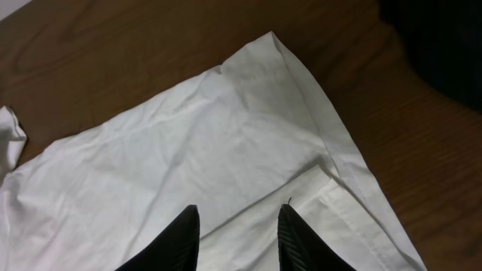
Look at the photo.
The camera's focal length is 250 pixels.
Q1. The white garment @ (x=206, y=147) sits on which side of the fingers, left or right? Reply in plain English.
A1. Left, no doubt.

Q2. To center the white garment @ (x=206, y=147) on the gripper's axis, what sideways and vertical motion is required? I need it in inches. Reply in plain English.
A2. You'd move 1.4 inches left and 2.1 inches down.

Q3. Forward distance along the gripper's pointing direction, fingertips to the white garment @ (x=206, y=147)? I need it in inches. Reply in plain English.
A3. That'd be 6.7 inches.

